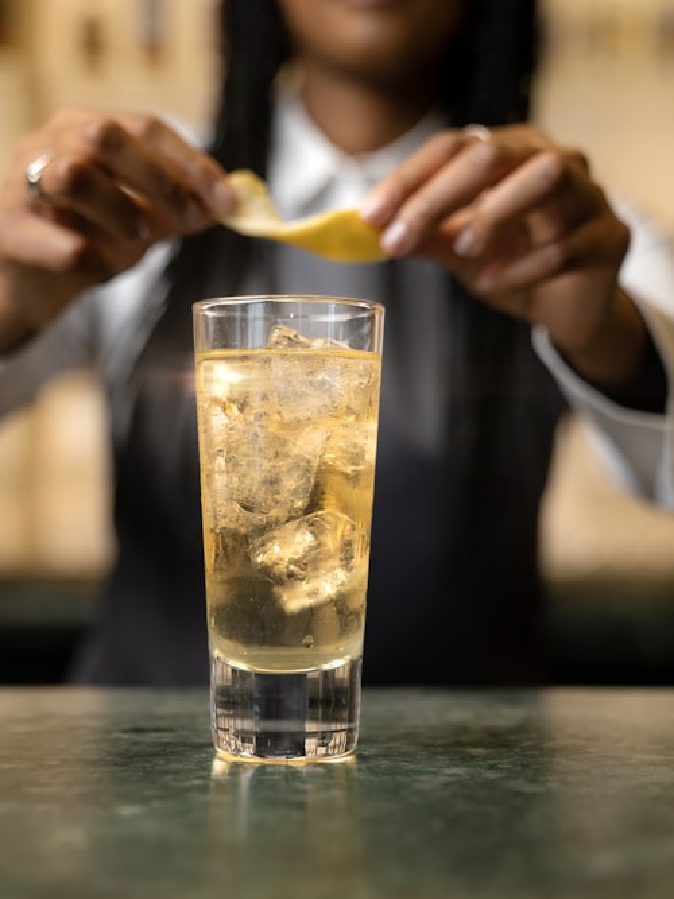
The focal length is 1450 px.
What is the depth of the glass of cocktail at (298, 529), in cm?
70.8
